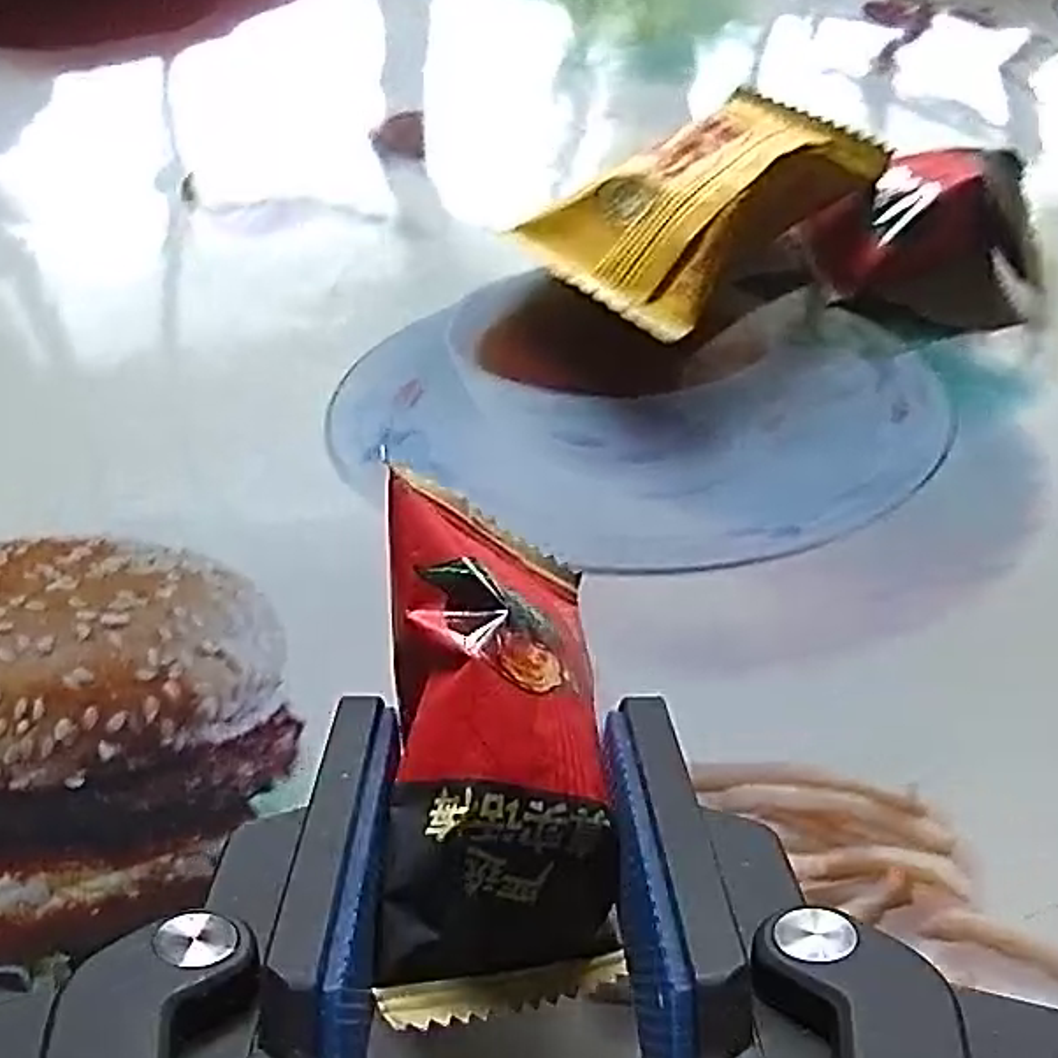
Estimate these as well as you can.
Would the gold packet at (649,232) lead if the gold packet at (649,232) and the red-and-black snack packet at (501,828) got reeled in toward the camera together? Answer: no
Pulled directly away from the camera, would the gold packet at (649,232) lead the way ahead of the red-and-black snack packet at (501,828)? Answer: yes
